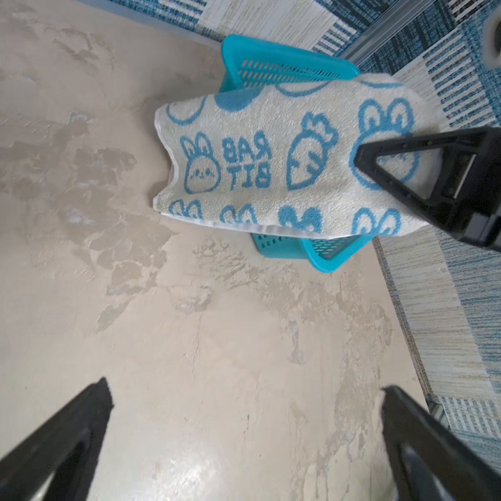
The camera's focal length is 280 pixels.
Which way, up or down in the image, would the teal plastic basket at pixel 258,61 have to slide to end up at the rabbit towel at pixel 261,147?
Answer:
down
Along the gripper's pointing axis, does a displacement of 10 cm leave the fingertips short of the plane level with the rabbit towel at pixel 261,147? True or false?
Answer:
True.
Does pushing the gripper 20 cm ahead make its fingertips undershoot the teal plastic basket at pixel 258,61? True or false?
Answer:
True.
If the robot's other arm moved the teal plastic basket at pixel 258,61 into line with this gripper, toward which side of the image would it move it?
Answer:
left
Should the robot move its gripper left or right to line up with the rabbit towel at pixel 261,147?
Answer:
right
